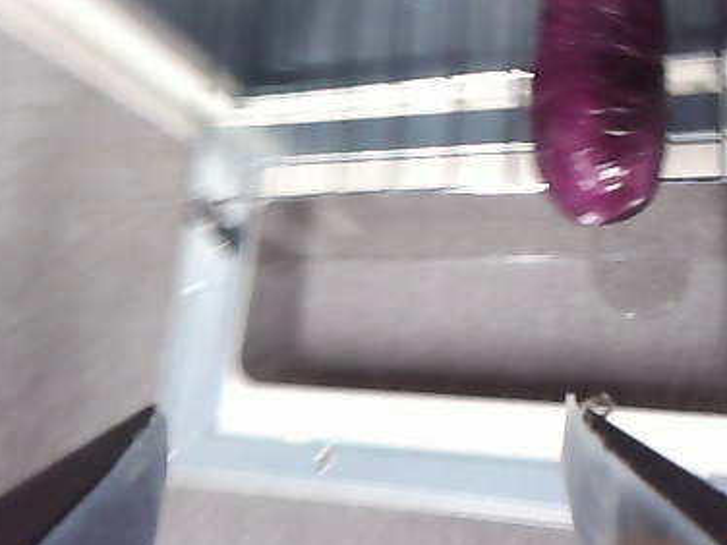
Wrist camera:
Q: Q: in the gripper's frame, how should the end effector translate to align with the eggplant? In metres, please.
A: 0.069 metres to the right and 0.037 metres up.
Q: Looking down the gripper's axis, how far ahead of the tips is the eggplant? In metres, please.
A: About 0.149 metres, forward only.
